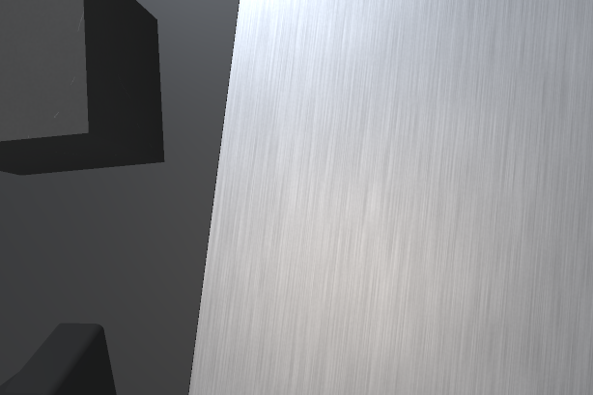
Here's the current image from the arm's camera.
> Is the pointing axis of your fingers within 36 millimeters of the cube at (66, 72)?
no
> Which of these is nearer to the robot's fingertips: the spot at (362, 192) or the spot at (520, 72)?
spot at (362, 192)
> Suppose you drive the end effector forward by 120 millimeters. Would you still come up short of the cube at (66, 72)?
no
